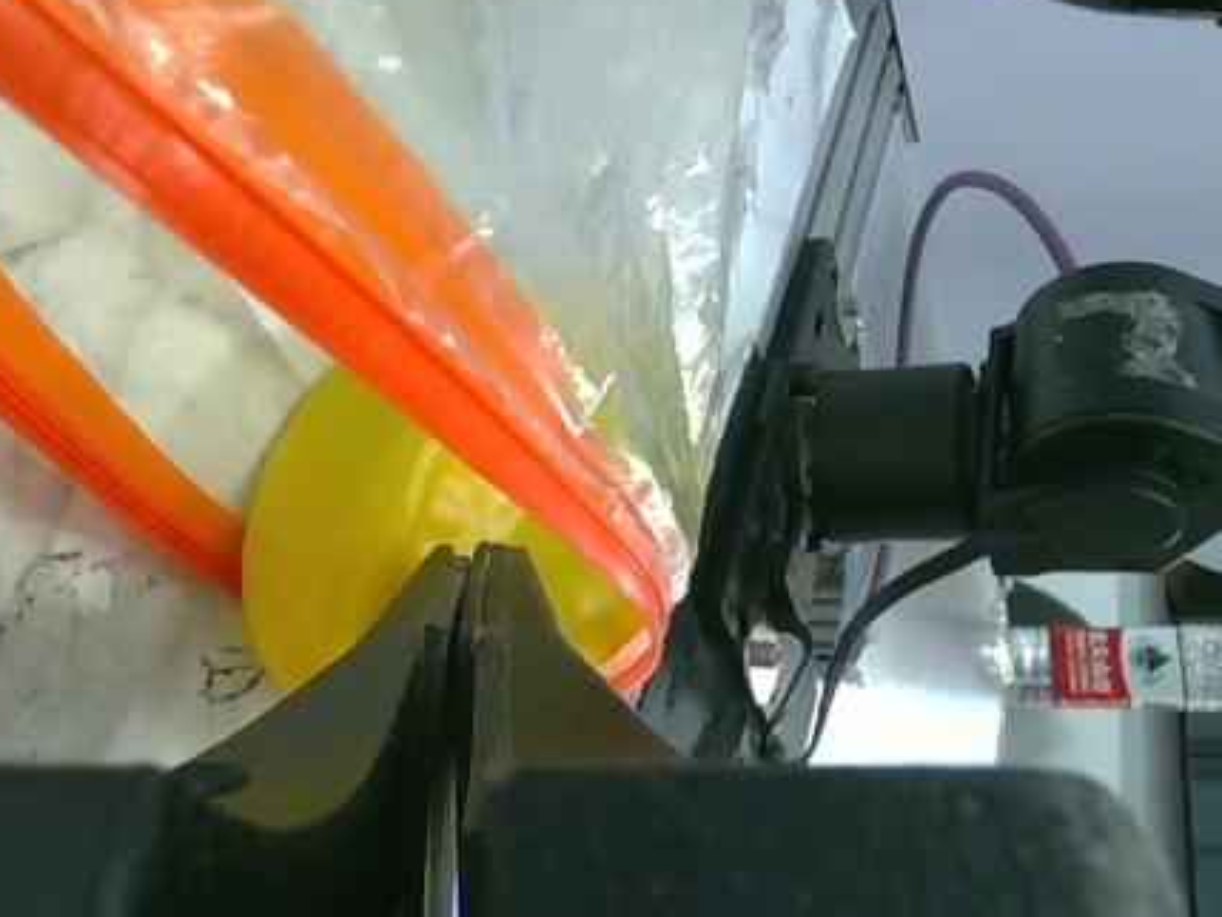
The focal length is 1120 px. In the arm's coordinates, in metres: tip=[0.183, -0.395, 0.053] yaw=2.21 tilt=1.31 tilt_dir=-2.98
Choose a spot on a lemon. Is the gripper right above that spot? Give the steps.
Lemon: pixel (351, 562)
Where the gripper would land: (334, 572)
Offset right in the image ≈ -0.002 m
Offset up in the image ≈ 0.001 m
Image right, in the arm's axes = (cos(yaw), sin(yaw)) = (cos(2.21), sin(2.21)) = (-0.597, 0.803)
Image up, in the arm's axes = (-sin(yaw), cos(yaw)) = (-0.803, -0.597)
Move = offset right · image right + offset up · image up = -0.002 · (-0.597, 0.803) + 0.001 · (-0.803, -0.597) = (0.000, -0.002) m
New position = tip + move = (0.183, -0.395) + (0.000, -0.002) = (0.183, -0.397) m
Length of the move = √(0.000² + (-0.002)²) = 0.002 m
Lined up (within 0.02 m)? 0.002 < 0.02, so yes
